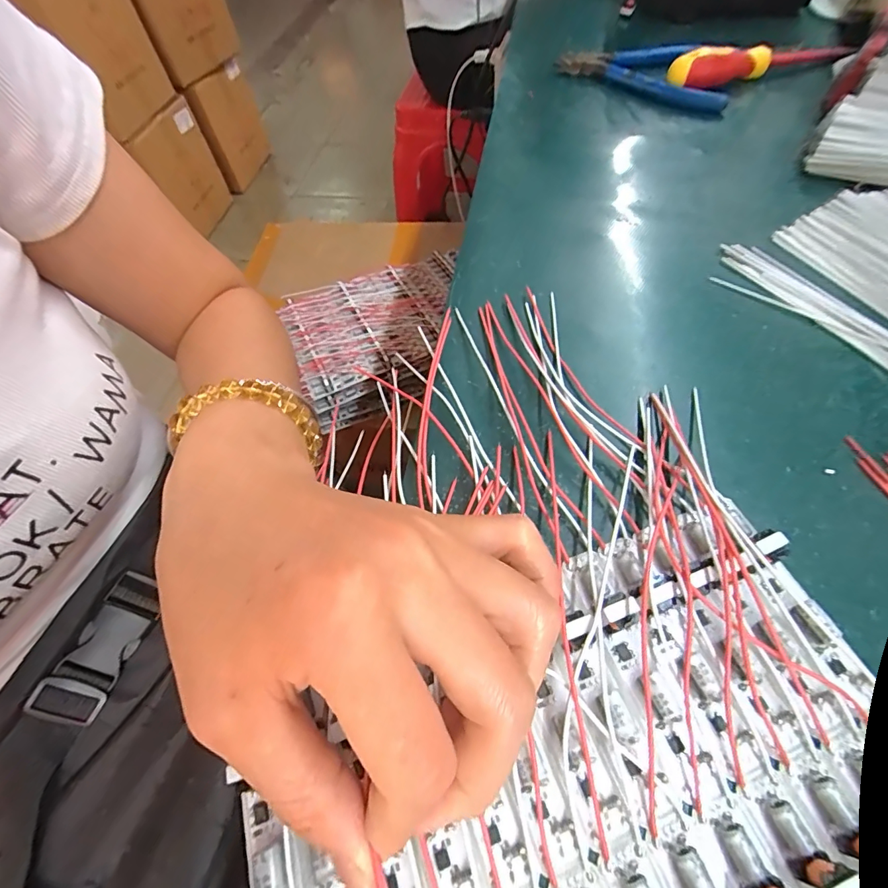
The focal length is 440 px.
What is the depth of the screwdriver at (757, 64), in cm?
30.0
